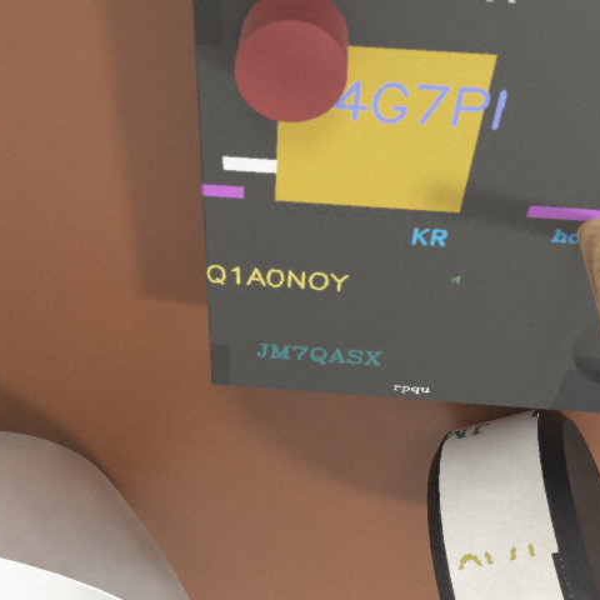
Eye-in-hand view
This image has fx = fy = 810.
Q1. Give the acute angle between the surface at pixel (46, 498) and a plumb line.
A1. Roughly 36°.

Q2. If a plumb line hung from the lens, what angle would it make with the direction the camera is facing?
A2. Roughly 45°.

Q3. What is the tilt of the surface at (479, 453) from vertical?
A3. Roughly 21°.

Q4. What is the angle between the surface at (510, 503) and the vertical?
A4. Roughly 6°.

